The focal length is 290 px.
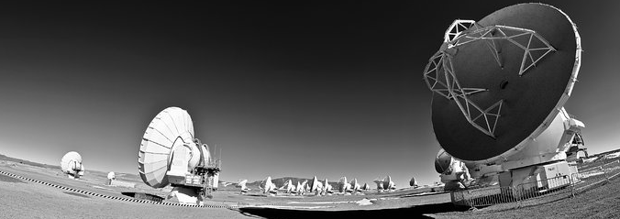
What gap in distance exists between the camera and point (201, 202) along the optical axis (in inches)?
1199

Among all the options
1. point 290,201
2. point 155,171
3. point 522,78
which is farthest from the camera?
point 290,201

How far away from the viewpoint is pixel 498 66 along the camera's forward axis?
19.5 m

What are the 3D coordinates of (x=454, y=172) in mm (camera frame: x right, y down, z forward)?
(26502, 11654, 54146)

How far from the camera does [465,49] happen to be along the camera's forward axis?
21.7m

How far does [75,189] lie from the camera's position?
32.3 metres

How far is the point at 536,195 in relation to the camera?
19298 mm

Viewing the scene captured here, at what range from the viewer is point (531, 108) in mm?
16801

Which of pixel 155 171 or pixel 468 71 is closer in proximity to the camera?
pixel 468 71

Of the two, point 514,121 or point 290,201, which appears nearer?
point 514,121

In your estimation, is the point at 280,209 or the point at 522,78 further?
the point at 280,209

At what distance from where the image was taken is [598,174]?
71.0 feet

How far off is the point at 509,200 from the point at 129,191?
47906mm

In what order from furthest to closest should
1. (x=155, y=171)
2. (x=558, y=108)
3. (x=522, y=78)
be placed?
(x=155, y=171)
(x=522, y=78)
(x=558, y=108)

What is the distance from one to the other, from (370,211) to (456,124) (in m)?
10.6

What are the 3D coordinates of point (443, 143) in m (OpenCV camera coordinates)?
(9.60, 2.45, 21.24)

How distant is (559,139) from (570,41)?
27.7 ft

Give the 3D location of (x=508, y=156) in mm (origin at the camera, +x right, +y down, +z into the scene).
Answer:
(11640, 2753, 17307)

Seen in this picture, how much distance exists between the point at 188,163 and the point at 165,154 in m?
2.46

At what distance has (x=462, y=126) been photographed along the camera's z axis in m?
20.5

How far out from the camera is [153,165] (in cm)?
2738

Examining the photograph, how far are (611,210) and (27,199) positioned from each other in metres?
28.7

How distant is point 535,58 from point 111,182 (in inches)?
3024
